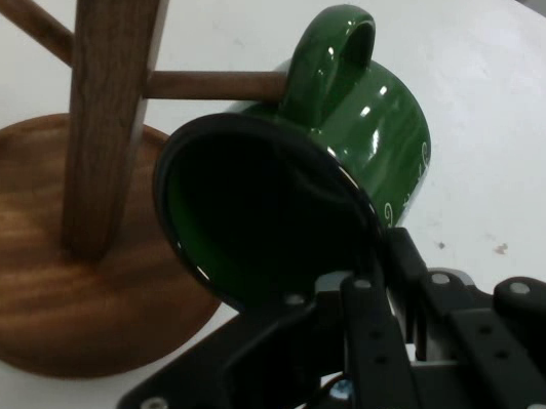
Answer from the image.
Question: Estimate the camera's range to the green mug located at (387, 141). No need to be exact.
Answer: 20 centimeters.

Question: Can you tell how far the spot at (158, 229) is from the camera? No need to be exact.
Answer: 33 centimeters.

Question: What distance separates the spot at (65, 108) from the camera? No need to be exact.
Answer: 36 centimeters.

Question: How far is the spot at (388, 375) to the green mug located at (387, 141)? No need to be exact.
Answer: 11 centimeters.

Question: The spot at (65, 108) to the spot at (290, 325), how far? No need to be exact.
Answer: 26 centimeters.

